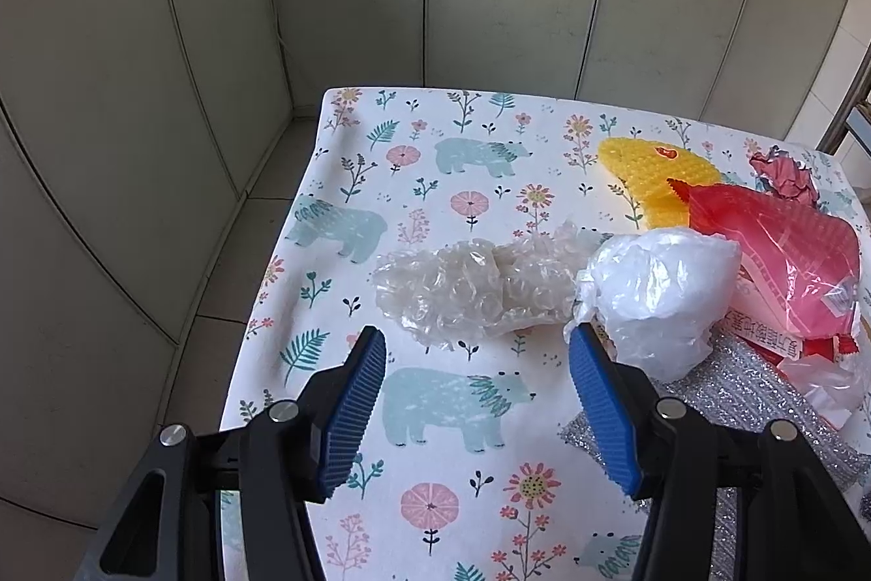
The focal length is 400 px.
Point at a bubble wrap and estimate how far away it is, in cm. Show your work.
Pixel: (473, 290)
Edges: (486, 240), (502, 333)
Apparent span = sqrt((502 - 486)^2 + (333 - 240)^2) = 94 px
True span ≈ 3.8 cm
Distance = focal length * true span / apparent span = 400 * 3.8 / 94 = 16.2 cm
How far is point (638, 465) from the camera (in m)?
0.064
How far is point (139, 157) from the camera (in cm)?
44.3
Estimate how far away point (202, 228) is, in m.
0.657
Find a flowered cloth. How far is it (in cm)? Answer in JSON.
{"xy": [466, 520], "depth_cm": 12.9}
